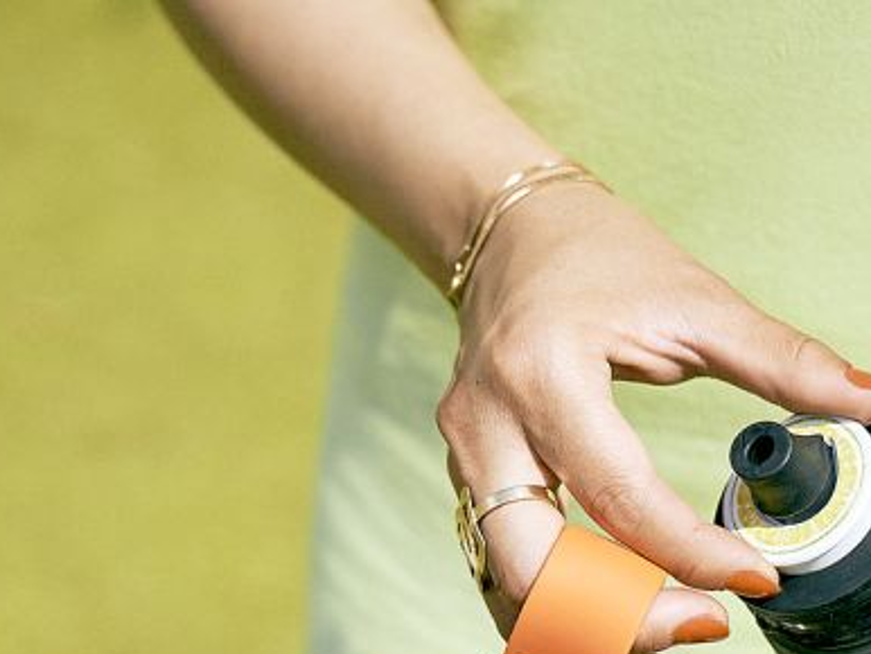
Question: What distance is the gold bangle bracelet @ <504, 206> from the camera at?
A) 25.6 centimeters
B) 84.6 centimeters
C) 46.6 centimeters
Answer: B)

